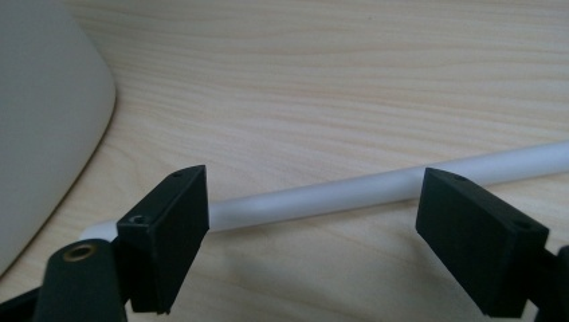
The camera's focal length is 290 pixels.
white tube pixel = [375, 187]
